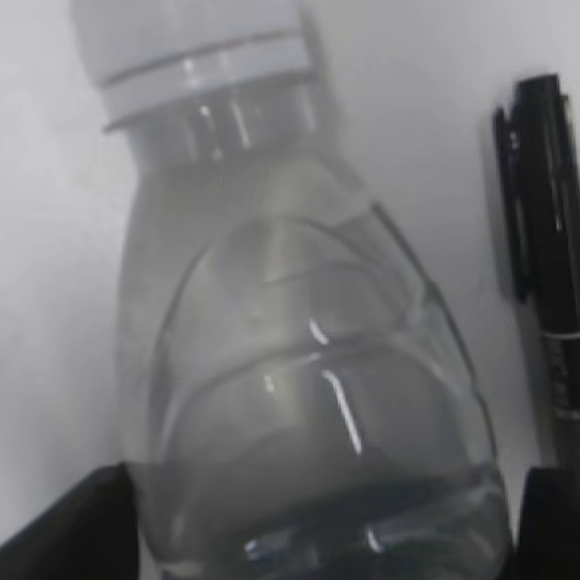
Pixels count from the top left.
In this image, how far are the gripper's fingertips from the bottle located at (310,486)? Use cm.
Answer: 2.0 centimeters
